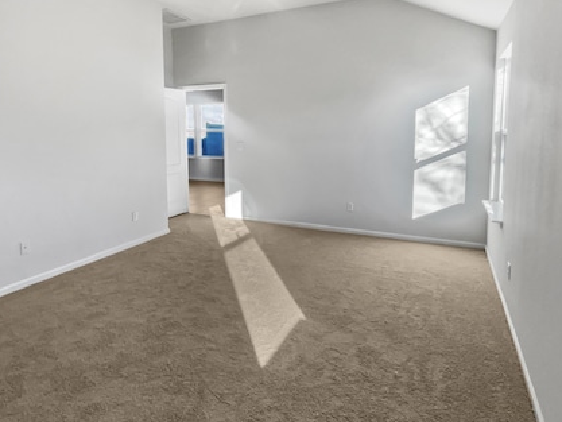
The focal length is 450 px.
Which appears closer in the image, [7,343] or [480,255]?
[7,343]

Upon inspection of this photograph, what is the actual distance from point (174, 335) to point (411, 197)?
3.68 m

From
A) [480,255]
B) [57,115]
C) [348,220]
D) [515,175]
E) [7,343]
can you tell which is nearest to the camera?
[7,343]

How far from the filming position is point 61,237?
14.2ft

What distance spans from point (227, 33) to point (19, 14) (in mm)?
3299

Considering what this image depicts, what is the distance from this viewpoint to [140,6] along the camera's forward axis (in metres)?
5.19

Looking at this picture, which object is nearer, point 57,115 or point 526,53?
point 526,53

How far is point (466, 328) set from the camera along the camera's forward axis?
3266 mm

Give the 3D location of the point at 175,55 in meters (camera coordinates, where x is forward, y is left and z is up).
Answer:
(6.99, 1.67, 2.44)

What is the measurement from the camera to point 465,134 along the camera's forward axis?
535 cm

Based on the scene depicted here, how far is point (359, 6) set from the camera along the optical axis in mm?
5658

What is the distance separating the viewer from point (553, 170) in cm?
219

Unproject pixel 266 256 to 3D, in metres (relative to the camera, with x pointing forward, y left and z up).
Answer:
(4.94, 0.17, -0.50)

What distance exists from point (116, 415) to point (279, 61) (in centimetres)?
515

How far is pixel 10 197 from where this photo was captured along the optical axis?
3747 millimetres

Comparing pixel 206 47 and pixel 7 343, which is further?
pixel 206 47

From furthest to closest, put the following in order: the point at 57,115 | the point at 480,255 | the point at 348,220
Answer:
1. the point at 348,220
2. the point at 480,255
3. the point at 57,115

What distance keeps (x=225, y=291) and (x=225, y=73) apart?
3893 millimetres

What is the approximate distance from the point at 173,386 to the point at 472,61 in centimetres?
467

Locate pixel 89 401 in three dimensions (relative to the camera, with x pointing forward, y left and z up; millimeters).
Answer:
(2270, 999, -990)

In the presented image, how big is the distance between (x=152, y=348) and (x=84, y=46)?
323 centimetres

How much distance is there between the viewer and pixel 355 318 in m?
3.37

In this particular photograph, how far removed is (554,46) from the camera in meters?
2.26
